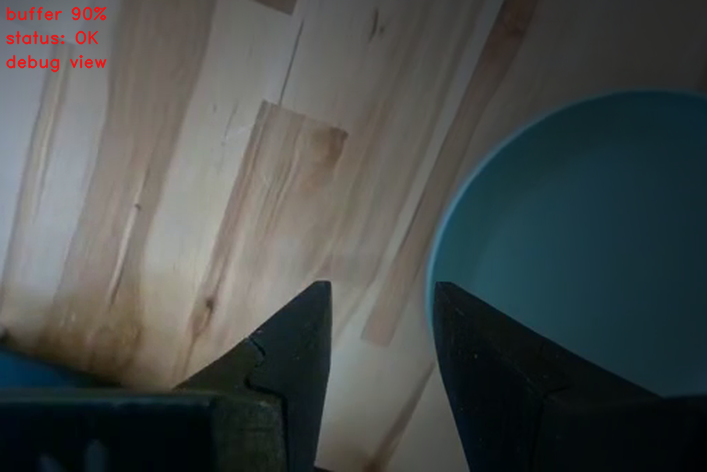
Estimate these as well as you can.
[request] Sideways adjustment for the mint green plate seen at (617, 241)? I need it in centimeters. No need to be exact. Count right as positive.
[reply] 13
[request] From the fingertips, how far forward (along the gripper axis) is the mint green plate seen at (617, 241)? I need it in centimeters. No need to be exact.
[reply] 12
